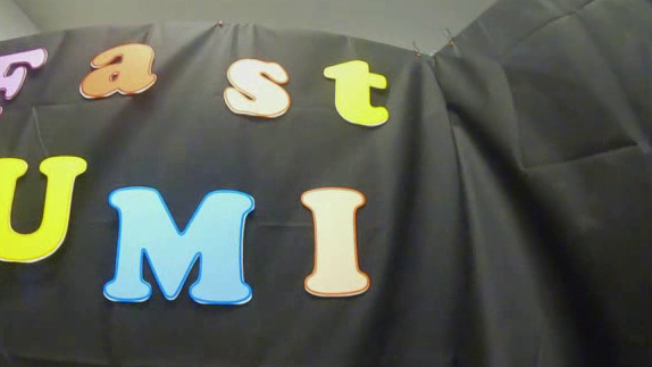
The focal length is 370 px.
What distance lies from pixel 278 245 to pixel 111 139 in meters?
0.54

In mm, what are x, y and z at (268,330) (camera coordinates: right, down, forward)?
(-127, 384, 779)

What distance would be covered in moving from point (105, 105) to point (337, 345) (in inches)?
37.83

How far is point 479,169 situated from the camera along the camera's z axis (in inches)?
37.52

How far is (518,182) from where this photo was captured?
81.4 cm

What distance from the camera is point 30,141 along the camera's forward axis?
2.471 feet

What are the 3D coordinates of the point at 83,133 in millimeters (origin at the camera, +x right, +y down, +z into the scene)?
(-623, -191, 821)

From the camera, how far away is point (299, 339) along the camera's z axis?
0.79 meters

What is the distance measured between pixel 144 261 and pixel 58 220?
258 mm

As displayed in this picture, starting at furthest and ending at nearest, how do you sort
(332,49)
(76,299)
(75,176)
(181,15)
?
(181,15) > (332,49) > (75,176) > (76,299)

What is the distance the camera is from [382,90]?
1.17 meters

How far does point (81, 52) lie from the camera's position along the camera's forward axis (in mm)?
899

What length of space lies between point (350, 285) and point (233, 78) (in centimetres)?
74.3

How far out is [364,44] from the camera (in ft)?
4.17

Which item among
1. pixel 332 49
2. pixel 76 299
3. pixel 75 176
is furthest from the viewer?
pixel 332 49

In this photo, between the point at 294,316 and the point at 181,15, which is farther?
the point at 181,15

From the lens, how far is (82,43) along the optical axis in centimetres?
91.1

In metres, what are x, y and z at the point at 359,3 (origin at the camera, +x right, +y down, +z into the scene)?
(0.269, -1.255, 1.977)

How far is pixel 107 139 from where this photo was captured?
33.00 inches

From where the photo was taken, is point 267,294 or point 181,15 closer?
point 267,294

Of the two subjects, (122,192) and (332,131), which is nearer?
(122,192)

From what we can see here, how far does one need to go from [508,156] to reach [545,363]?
1.813ft

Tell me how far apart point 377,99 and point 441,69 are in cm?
31.9
